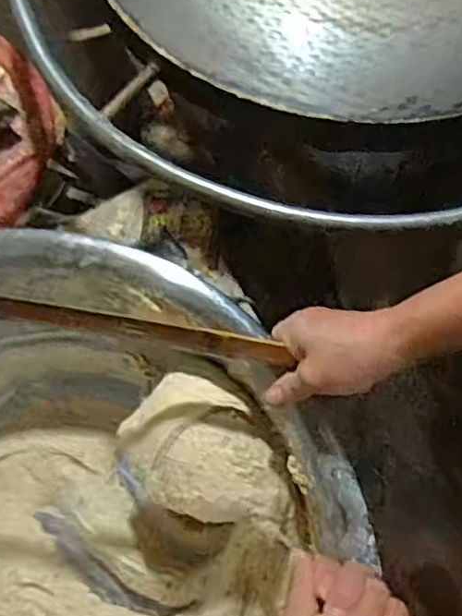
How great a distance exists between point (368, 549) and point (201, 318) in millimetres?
215

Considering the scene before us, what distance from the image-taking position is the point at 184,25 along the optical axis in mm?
539

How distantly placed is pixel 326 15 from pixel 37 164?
378 millimetres

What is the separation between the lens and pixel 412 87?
49.3 centimetres

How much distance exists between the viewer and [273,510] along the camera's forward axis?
0.536 metres

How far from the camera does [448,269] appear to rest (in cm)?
67.8

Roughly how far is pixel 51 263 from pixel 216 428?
0.197 meters

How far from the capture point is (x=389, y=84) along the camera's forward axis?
19.60 inches

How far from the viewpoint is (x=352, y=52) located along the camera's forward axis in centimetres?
51.1

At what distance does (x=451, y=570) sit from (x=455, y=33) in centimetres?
104.5

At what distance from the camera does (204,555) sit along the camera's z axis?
656 mm

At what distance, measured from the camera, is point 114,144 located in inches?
22.33

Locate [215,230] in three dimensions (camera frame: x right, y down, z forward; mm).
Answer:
(-14, -99, 721)

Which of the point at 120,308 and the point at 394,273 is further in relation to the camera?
the point at 394,273

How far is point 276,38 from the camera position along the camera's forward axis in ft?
1.720

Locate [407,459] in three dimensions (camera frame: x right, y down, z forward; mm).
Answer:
(359, 284, 1236)

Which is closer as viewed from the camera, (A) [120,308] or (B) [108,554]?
(A) [120,308]

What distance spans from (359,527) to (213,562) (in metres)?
0.213

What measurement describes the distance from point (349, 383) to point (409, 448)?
2.849 feet

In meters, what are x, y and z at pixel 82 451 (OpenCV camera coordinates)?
(-0.133, 0.124, 0.677)
